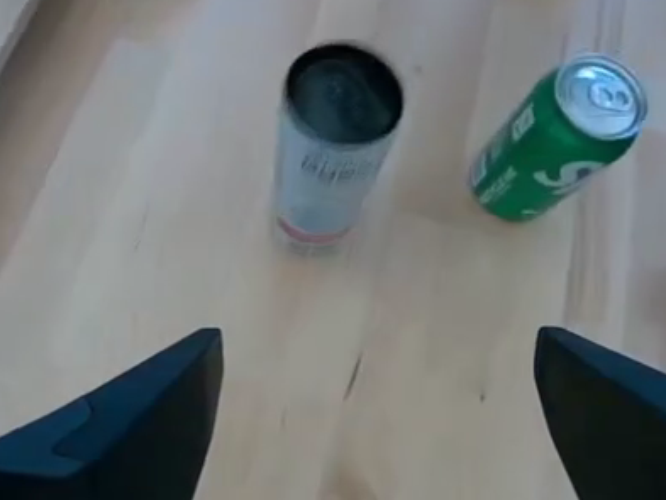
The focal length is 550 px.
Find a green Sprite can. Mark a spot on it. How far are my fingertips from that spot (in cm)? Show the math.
Where the fingertips would meet: at (372, 350), depth ≈ 11.0 cm
Green Sprite can: at (571, 129), depth ≈ 29.9 cm
Ahead = object depth − fingertip depth = 29.9 − 11.0 = 18.9 cm
Right of the fingertips ≈ 12.7 cm
Down from the fingertips ≈ -8.8 cm
Distance = √(ahead² + right² + down²) = √(18.9² + 12.7² + (-8.8)²) = 24.4 cm
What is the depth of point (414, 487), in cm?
34.6
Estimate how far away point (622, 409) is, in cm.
7.8
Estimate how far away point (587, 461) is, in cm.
8.7
